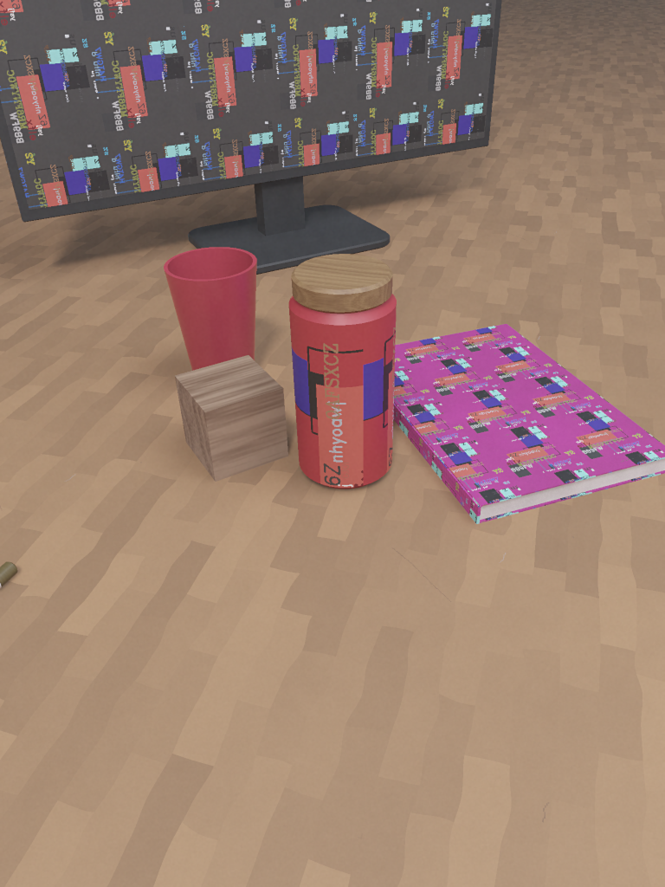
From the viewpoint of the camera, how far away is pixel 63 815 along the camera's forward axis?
0.32 metres

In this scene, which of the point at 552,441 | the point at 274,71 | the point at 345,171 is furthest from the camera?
the point at 345,171

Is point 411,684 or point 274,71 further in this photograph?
point 274,71

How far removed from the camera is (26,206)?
753 millimetres

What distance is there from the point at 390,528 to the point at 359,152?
1.963 ft

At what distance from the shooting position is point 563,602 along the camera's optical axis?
411 millimetres

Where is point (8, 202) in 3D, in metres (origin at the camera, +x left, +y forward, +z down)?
(0.487, 1.090, -0.362)

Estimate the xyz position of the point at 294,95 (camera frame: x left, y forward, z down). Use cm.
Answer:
(4.3, 82.5, -39.5)

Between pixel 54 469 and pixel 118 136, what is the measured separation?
0.41 metres

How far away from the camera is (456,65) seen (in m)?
0.90

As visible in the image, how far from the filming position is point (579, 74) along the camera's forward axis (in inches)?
75.70

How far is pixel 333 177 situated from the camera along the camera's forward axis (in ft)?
3.80

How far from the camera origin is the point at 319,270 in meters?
0.44

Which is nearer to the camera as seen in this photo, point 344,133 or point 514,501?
point 514,501

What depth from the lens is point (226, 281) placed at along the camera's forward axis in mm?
550

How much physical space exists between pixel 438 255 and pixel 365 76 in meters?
0.23

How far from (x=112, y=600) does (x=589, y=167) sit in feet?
3.49
